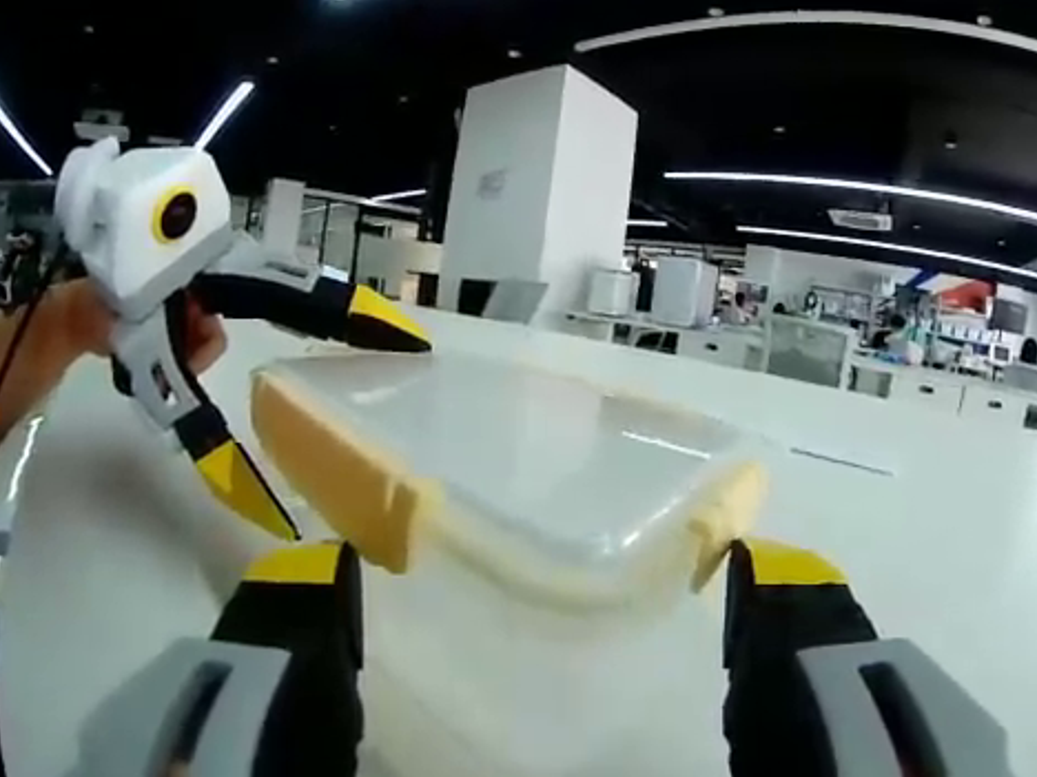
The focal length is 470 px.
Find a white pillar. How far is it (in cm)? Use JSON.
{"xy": [539, 204], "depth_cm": 328.0}
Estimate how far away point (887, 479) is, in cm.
35.7
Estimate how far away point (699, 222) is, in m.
5.570
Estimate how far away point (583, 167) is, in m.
3.434
